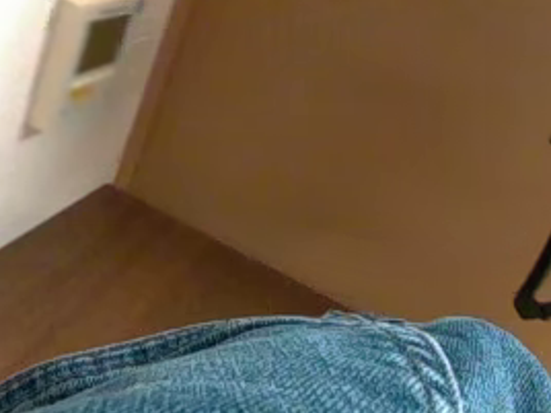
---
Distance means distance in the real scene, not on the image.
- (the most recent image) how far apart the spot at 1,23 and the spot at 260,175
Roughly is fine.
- Roughly 0.36 m
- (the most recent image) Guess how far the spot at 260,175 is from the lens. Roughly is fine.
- Roughly 0.83 m
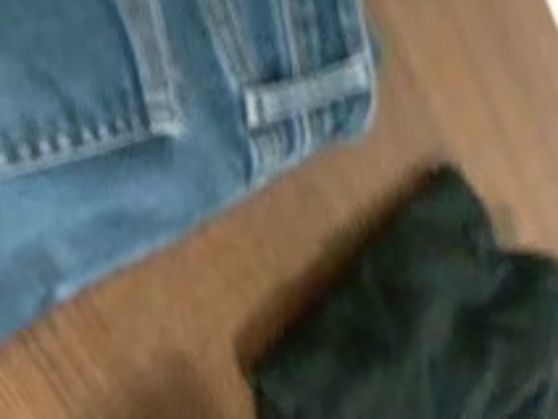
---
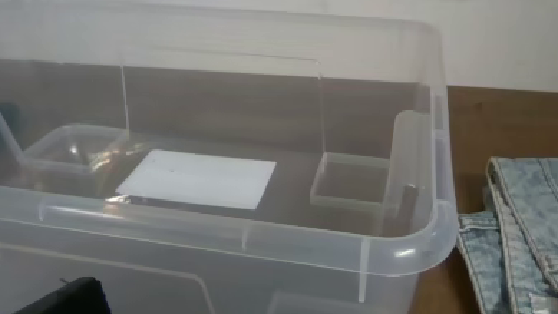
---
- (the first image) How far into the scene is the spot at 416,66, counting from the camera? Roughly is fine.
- Roughly 0.73 m
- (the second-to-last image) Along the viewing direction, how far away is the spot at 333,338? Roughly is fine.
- Roughly 0.37 m
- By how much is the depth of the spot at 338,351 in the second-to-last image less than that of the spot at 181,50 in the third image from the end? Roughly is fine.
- 0.44 m
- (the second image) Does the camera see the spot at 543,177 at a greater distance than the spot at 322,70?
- Yep
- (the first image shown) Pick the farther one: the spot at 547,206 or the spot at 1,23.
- The spot at 547,206
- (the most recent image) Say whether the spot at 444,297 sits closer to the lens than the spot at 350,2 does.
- Yep
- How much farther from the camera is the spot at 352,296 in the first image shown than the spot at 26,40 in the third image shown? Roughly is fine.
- 0.38 m
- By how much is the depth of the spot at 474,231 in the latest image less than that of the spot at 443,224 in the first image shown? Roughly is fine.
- 0.46 m
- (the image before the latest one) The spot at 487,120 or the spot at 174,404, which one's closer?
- The spot at 174,404
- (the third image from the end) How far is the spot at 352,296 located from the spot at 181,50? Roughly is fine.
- Roughly 0.36 m
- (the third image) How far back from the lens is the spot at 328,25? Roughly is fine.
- Roughly 0.39 m
